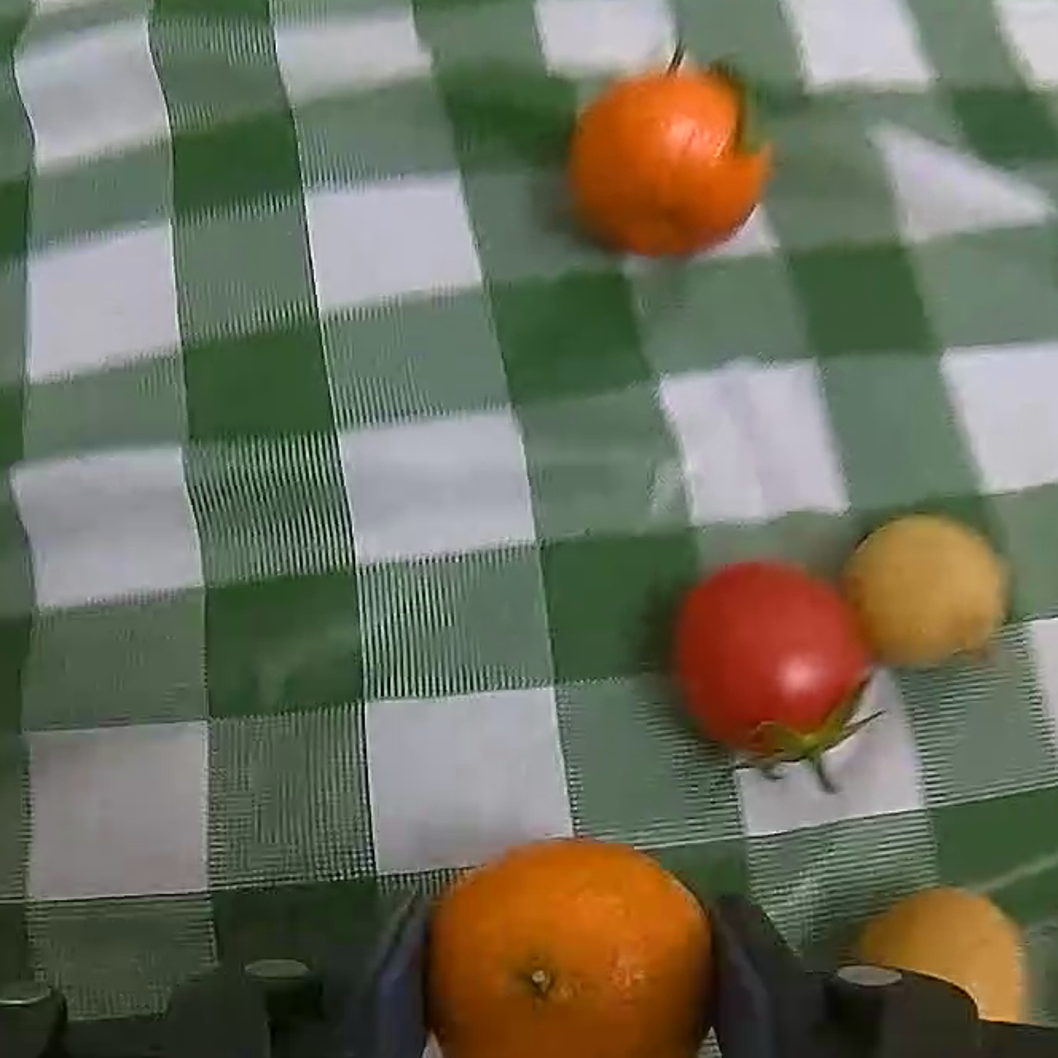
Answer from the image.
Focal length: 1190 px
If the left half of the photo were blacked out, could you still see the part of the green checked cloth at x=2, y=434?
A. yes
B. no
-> B
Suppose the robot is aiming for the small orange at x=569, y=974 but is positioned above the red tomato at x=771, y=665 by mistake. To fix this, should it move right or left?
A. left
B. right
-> A
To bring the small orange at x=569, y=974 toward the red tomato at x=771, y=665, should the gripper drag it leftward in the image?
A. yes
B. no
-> B
